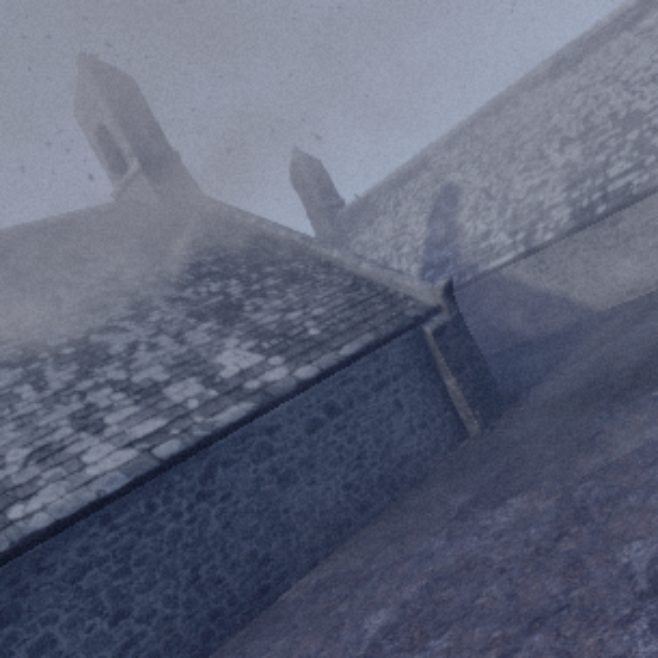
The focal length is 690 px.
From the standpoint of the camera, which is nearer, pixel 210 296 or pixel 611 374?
pixel 611 374

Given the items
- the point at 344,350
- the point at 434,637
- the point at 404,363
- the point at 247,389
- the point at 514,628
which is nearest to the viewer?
the point at 514,628

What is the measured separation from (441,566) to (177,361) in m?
6.38

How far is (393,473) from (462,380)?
2.82m

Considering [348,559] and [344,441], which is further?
[344,441]

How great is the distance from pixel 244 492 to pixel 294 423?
161 cm

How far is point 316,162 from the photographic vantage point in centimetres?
3812

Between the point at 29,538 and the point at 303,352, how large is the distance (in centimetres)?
585

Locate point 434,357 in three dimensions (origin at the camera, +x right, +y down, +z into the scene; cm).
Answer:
(236, 66, 1488)

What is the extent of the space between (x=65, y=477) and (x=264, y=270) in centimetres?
740

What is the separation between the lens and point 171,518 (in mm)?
10536

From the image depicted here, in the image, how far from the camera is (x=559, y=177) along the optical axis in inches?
919

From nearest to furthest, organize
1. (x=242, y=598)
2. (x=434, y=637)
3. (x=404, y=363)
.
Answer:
(x=434, y=637) → (x=242, y=598) → (x=404, y=363)

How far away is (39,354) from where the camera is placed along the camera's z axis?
12837mm

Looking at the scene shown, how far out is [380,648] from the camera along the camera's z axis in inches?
295

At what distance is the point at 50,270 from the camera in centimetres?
1560

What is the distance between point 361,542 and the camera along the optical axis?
11615mm

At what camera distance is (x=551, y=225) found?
2268 cm

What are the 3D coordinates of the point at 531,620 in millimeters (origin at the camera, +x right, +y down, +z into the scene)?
(1986, 2849, 6360)

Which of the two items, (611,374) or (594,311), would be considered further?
(594,311)

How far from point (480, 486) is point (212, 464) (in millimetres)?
4389

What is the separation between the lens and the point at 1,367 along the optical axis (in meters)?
12.4

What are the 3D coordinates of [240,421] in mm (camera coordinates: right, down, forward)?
(-1408, 1581, 11566)
